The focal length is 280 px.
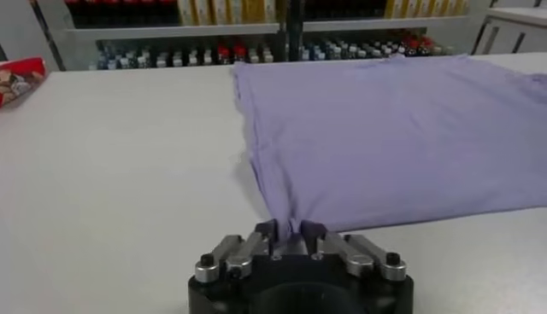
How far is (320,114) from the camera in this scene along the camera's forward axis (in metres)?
0.410

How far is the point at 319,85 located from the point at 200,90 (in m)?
0.207

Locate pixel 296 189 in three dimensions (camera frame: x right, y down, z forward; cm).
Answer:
(2.3, 2.9, 28.6)

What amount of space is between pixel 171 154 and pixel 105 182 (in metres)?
0.074

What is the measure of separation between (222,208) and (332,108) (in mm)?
244

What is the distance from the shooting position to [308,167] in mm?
311

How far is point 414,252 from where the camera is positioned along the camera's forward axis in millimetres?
230

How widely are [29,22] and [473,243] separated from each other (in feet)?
7.557

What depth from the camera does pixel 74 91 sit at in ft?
1.565

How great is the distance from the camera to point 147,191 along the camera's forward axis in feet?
0.928

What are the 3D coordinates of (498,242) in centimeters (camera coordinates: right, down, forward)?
(19.1, 6.9, 23.7)

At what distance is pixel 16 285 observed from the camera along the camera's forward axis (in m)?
0.203

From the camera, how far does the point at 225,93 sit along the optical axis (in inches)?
18.78

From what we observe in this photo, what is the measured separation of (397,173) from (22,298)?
33.8cm

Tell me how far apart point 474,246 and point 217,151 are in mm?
272

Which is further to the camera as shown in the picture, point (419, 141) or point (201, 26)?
point (201, 26)

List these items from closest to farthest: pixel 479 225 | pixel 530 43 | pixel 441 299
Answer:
pixel 441 299 → pixel 479 225 → pixel 530 43

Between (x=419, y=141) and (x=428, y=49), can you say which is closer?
(x=419, y=141)

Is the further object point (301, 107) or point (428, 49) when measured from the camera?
point (428, 49)

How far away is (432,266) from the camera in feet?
0.718

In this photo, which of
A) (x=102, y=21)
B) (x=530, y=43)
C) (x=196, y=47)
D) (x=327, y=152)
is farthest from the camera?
(x=530, y=43)

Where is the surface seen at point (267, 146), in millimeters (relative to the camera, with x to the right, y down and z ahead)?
(-7, -18, 341)

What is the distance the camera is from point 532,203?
28.0 centimetres
